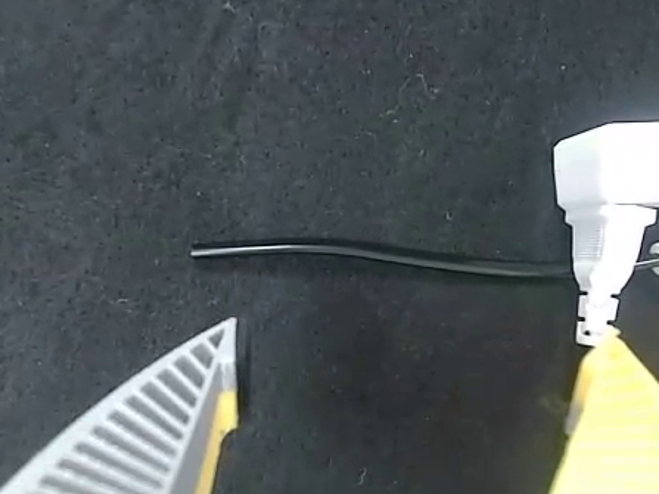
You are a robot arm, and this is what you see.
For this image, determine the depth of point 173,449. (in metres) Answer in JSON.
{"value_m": 0.095}

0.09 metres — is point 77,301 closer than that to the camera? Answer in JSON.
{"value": false}

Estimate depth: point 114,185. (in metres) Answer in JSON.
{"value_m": 0.168}

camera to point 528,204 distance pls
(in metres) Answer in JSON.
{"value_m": 0.194}

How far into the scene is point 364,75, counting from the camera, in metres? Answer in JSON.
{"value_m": 0.185}

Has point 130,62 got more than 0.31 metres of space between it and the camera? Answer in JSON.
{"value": false}

